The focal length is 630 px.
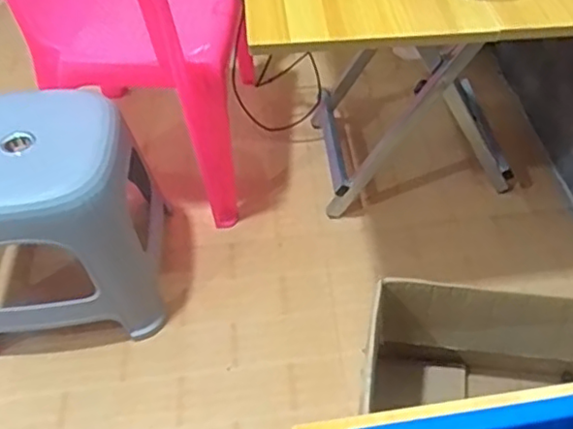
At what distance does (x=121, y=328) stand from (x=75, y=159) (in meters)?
0.288

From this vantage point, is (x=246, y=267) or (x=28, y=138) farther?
(x=246, y=267)

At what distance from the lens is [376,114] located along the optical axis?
1441 millimetres

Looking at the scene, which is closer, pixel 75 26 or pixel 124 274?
pixel 124 274

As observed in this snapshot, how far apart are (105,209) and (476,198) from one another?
70.9 cm

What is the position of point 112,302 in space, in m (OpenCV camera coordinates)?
(-0.261, 0.134, 1.013)

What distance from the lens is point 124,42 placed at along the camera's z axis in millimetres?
1222

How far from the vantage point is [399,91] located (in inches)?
61.16

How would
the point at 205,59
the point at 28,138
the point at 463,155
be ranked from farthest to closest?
the point at 463,155 > the point at 205,59 > the point at 28,138

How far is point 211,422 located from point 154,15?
587 millimetres

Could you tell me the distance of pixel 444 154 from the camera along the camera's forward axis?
1.320 meters

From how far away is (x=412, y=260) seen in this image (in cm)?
114.6

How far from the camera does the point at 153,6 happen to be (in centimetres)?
85.5

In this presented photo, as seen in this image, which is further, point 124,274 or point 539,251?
point 539,251

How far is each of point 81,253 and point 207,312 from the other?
23.7 cm

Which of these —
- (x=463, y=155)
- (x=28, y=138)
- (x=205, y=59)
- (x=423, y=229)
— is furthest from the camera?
(x=463, y=155)

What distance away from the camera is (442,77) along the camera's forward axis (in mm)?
973

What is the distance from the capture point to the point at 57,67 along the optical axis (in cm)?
105.3

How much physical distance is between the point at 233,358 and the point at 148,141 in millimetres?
547

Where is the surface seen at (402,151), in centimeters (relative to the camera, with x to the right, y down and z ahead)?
(24.9, -13.4, 131.8)

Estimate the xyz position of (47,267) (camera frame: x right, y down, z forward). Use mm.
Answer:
(-398, 88, 1128)

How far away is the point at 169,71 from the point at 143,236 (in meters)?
0.327

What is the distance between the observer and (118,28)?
1.165 metres
